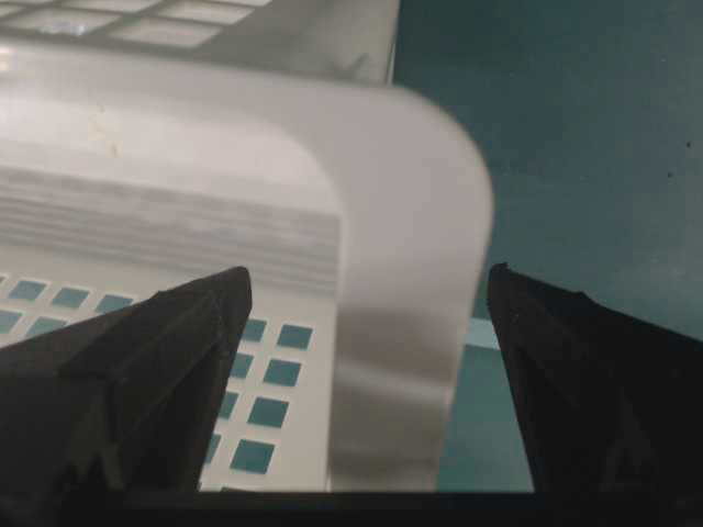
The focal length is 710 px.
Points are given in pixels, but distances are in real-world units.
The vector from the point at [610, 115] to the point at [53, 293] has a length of 7 inches.
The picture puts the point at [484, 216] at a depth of 3 inches.
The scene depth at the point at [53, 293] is 9 inches.
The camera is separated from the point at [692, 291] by 9 inches.
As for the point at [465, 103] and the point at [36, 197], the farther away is the point at [36, 197].
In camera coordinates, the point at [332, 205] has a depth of 9 inches.
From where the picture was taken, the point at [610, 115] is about 8 inches away.
